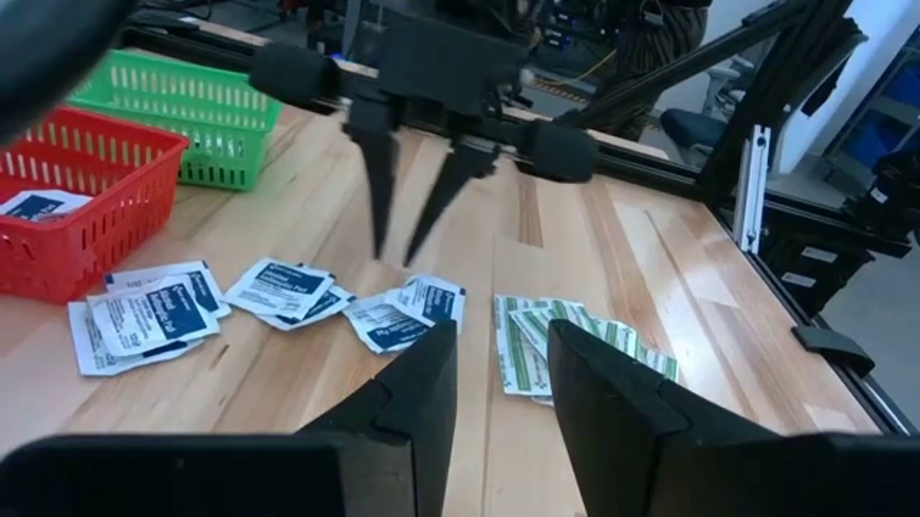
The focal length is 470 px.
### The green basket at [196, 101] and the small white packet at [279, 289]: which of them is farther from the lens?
the green basket

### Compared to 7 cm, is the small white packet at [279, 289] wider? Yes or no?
no

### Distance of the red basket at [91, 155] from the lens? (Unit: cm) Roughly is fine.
around 29 cm

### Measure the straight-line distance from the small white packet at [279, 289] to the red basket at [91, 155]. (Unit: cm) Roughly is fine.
around 15 cm

